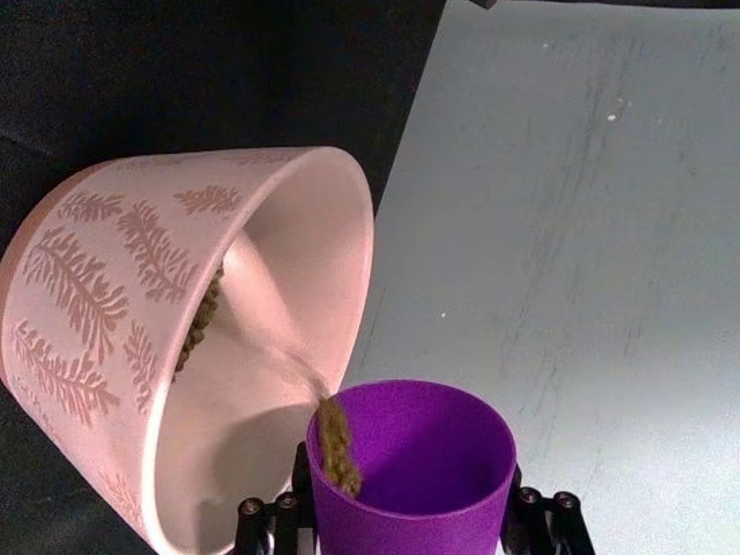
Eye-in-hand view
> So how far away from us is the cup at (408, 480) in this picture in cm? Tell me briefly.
The depth of the cup at (408, 480) is 16.7 cm.
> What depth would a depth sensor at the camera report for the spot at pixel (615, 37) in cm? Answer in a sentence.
Measured from the camera, the spot at pixel (615, 37) is 72.5 cm away.
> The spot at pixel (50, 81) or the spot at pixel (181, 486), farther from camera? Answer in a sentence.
Comparing how far the spot at pixel (50, 81) and the spot at pixel (181, 486) are from the camera, the farther is the spot at pixel (181, 486).
